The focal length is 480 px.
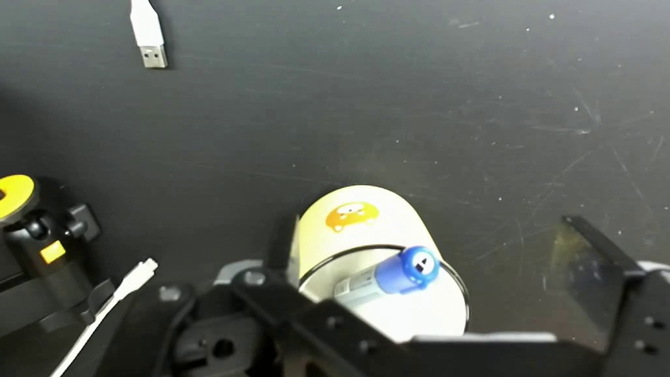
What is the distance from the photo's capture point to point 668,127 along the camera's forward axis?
0.301 m

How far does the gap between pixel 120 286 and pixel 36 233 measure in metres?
0.067

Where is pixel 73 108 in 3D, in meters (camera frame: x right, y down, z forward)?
(-0.148, -0.046, 0.272)

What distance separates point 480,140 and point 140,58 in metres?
0.205

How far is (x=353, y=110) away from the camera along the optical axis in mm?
284

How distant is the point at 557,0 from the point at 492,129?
0.080 metres

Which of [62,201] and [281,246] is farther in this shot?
[62,201]

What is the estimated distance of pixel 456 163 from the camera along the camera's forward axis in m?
0.302

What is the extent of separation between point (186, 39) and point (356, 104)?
0.332 feet

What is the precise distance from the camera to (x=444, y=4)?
0.262m

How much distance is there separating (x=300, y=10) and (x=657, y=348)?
227 mm

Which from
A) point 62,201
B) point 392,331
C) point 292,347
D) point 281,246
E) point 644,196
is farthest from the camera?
point 644,196

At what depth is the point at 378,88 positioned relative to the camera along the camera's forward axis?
0.279 m

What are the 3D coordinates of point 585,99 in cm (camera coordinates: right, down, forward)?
(15.4, -5.5, 29.0)

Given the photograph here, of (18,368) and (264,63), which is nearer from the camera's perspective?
(264,63)

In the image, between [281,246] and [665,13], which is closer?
[281,246]

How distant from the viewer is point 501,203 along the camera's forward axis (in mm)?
316

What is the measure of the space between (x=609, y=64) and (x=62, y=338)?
0.400 metres

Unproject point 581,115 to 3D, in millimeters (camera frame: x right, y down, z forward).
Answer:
(153, -46, 294)

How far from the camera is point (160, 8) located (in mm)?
253

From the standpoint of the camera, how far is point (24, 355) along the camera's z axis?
340mm

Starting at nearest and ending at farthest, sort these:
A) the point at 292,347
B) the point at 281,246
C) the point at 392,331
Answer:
the point at 292,347 → the point at 281,246 → the point at 392,331

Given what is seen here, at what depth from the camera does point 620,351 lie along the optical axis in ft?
0.273
